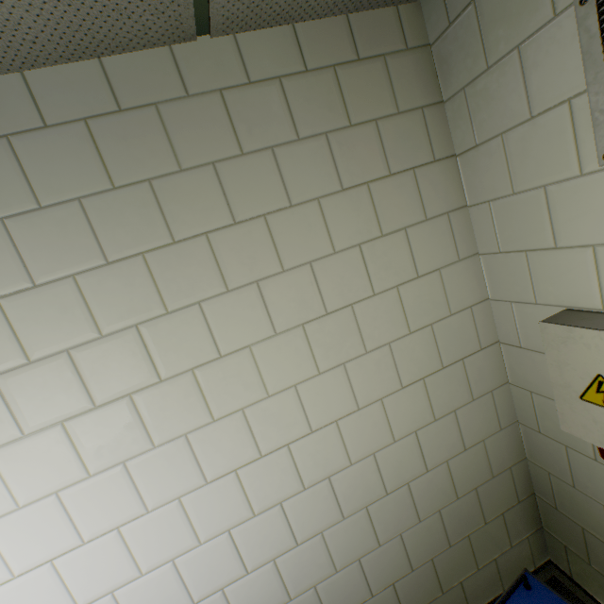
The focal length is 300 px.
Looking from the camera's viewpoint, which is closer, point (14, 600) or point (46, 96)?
point (46, 96)

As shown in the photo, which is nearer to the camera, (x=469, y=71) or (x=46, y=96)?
(x=46, y=96)

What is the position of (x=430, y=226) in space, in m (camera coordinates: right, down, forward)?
(0.63, -0.37, 1.48)

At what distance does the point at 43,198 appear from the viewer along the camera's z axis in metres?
1.07

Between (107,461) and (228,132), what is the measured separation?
140cm

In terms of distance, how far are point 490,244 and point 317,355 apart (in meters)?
1.00

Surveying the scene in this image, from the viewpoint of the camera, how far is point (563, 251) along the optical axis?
46.4 inches

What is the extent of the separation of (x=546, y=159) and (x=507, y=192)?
0.19 metres

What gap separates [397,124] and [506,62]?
0.42m

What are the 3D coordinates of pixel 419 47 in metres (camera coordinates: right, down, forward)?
(0.54, -1.16, 1.38)

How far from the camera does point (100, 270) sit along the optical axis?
1.13 m

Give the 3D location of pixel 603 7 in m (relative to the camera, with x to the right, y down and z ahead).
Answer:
(0.84, -0.82, 0.84)

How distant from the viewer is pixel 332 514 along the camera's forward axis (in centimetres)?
148

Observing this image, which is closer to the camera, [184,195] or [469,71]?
[184,195]

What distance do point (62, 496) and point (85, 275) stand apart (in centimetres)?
86

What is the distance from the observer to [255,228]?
4.15ft

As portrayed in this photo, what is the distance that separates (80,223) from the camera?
43.5 inches

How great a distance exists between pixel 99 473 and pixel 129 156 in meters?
1.23

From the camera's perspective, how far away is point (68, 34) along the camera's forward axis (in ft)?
3.12

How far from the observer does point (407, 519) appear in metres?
1.60

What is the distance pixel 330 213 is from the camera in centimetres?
134
